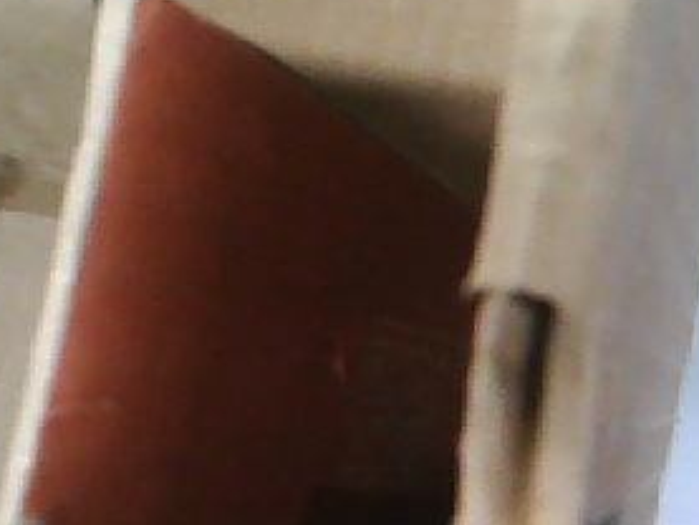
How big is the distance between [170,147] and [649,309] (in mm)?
58

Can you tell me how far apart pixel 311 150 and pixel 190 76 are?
0.088 feet

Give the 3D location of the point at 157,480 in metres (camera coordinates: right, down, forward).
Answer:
(-0.021, 0.024, 0.142)

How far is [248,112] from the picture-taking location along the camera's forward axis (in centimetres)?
15.9

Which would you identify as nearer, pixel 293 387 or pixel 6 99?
pixel 293 387

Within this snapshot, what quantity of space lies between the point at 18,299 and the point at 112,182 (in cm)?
16.0

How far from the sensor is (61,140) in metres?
0.219

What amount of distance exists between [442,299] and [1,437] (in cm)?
11.6

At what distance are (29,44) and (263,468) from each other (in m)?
0.064

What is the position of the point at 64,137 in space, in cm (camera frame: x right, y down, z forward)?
(-4.7, -2.1, 21.7)

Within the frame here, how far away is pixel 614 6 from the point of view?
8.6 cm

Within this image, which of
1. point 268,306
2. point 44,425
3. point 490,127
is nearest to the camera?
point 44,425

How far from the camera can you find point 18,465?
130 millimetres

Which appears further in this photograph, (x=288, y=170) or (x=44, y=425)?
(x=288, y=170)

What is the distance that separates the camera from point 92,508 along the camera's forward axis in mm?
133

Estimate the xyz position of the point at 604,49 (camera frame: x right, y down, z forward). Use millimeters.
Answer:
(18, -15, 86)

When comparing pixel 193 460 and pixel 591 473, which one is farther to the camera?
pixel 193 460

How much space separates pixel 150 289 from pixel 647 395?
0.056m

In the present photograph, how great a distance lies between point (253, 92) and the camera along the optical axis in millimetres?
160

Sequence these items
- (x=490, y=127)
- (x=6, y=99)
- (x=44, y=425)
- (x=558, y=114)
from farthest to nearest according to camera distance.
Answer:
(x=490, y=127), (x=6, y=99), (x=44, y=425), (x=558, y=114)

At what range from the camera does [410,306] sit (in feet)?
0.671

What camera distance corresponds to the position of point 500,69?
247 millimetres

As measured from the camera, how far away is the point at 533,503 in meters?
0.086
